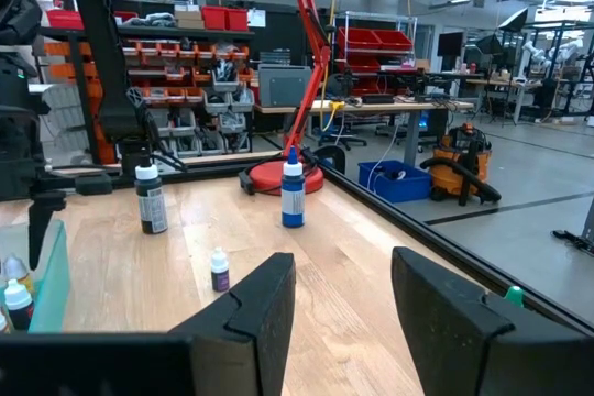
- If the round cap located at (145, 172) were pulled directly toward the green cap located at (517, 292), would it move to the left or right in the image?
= right
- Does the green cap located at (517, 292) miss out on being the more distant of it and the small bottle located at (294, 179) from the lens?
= yes
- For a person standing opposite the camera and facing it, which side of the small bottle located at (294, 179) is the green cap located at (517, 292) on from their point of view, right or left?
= left
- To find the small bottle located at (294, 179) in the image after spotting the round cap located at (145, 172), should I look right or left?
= right
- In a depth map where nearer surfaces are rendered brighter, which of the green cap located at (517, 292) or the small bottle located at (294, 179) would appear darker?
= the small bottle
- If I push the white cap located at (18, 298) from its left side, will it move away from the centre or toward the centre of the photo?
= toward the centre
